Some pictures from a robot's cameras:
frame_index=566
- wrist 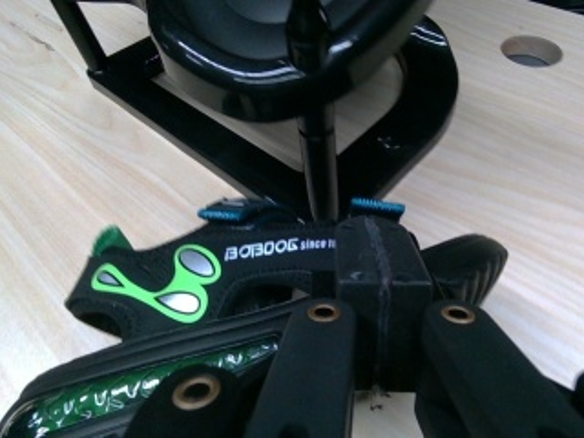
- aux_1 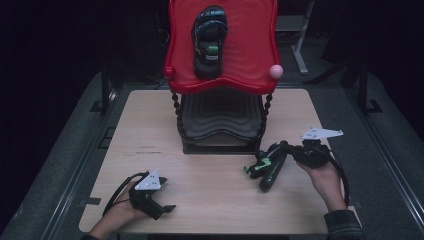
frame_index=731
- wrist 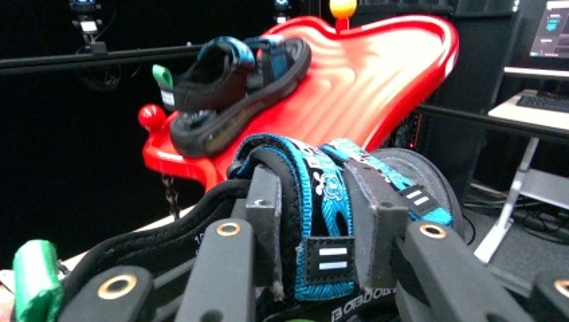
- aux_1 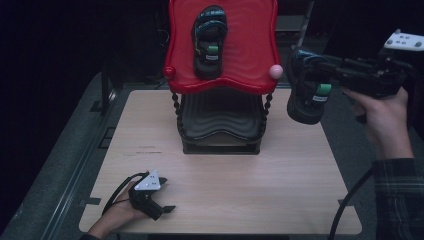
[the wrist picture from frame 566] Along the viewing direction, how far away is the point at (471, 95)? roughly 10.9 inches
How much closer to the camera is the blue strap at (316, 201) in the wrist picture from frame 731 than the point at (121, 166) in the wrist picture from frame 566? 7.7 inches
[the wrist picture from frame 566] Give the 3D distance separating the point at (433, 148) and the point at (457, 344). roughly 8.4 inches
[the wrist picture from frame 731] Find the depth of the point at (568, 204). roughly 56.7 inches
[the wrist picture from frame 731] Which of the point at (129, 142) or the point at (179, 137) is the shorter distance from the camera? the point at (179, 137)
